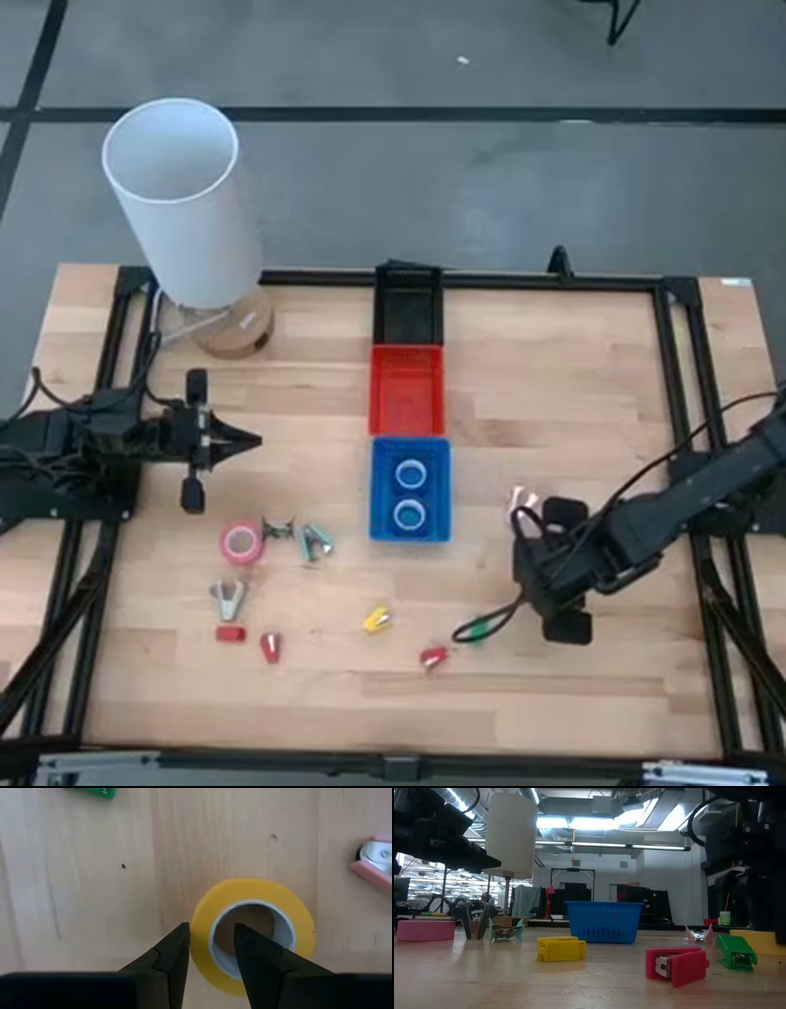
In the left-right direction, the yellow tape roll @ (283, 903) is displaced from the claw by 3 centimetres right.
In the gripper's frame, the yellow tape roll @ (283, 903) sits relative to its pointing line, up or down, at 2 centimetres up.
